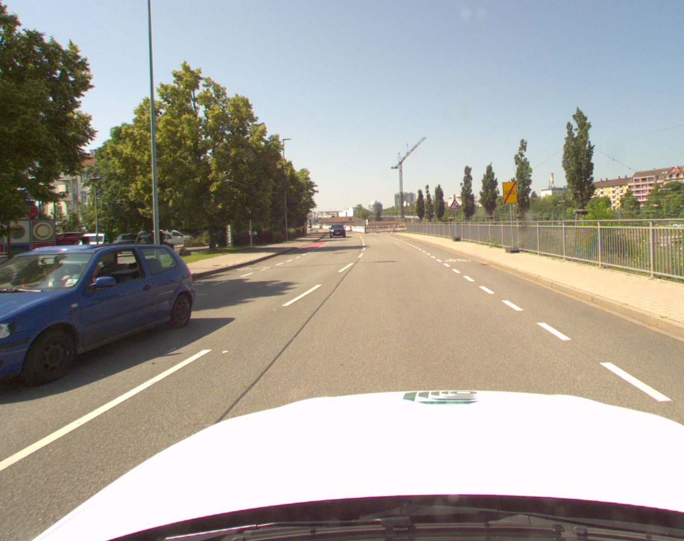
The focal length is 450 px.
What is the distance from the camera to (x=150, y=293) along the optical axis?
280 inches

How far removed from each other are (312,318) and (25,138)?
27.1 feet

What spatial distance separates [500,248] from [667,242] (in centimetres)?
1261

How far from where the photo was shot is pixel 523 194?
21967 millimetres

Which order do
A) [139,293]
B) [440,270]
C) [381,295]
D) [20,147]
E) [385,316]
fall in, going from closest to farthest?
[139,293], [385,316], [381,295], [20,147], [440,270]

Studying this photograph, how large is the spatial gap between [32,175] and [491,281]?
1440cm

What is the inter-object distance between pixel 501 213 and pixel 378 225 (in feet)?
183

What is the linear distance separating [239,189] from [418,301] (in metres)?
21.5

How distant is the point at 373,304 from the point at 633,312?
14.7 feet

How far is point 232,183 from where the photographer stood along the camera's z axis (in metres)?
29.4

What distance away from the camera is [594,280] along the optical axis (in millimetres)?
9248

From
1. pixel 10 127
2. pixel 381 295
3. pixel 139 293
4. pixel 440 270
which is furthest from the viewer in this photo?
pixel 440 270

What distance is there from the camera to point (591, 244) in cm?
1191

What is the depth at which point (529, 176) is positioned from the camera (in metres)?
21.4

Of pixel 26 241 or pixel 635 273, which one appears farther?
pixel 26 241

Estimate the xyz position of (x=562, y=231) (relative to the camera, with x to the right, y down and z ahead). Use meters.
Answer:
(7.37, -1.23, 13.98)

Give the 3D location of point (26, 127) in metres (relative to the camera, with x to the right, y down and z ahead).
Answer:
(-6.43, -3.03, 10.82)

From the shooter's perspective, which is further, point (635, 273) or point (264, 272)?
point (264, 272)

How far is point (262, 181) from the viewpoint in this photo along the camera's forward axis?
1248 inches

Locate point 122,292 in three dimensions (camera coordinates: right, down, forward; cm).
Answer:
(-268, 23, 652)

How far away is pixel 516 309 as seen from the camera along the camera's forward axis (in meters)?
7.31

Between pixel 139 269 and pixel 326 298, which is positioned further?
pixel 326 298

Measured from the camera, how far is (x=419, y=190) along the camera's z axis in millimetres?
64239
